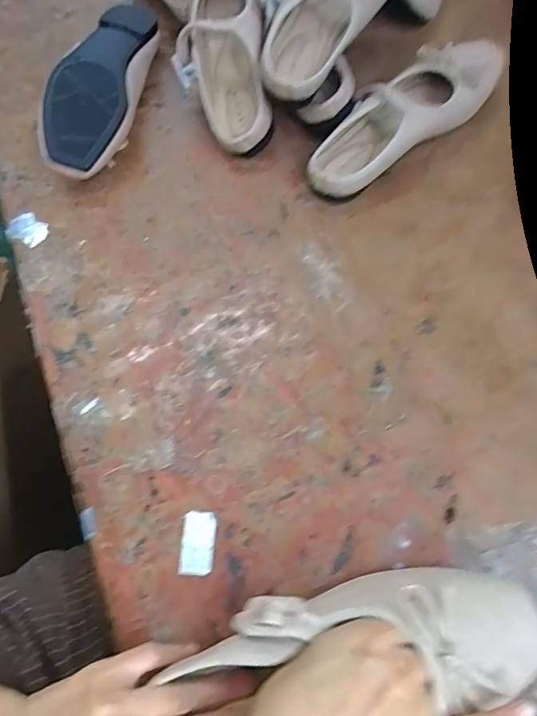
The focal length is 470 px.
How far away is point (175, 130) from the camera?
52.0 cm

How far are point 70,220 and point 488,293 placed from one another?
39.8 centimetres

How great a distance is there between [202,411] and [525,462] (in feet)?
0.81

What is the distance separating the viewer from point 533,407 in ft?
1.21

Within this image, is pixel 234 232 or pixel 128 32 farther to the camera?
pixel 128 32

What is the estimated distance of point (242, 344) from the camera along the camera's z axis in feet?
1.32

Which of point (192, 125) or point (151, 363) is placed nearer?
point (151, 363)

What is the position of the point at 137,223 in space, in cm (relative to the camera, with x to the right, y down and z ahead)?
(-12.7, -13.1, 46.0)

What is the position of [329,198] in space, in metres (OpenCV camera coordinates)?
(0.059, -0.154, 0.457)

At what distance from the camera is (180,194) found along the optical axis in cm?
46.8

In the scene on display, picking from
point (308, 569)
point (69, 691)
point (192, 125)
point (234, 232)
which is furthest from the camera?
point (192, 125)

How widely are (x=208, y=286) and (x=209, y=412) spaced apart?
11.9 centimetres

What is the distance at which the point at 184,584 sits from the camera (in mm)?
326

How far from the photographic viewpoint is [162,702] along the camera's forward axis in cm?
26.8

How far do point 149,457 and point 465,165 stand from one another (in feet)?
1.35

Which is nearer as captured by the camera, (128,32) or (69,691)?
(69,691)

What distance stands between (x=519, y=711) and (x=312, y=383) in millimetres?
234

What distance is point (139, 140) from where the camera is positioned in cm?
51.1

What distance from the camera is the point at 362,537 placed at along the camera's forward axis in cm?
33.2

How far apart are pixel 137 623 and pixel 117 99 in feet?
1.50

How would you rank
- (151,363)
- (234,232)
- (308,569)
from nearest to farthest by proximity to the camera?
(308,569), (151,363), (234,232)

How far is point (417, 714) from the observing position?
0.806 ft

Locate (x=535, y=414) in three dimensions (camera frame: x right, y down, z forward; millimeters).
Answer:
(207, 44, 366)
